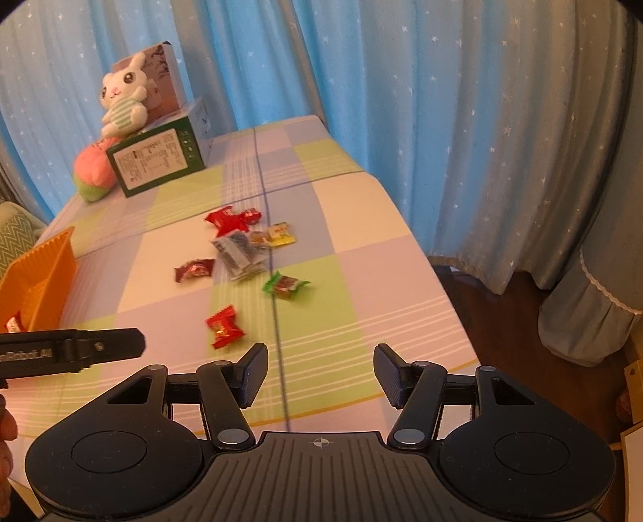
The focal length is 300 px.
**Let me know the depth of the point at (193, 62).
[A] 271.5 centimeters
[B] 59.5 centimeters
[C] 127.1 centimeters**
[B] 59.5 centimeters

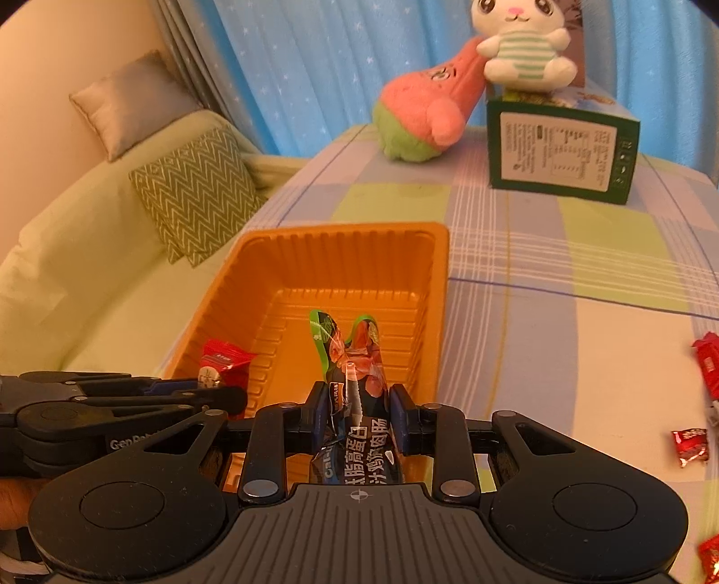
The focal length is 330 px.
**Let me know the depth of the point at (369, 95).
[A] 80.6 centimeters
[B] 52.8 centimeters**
[A] 80.6 centimeters

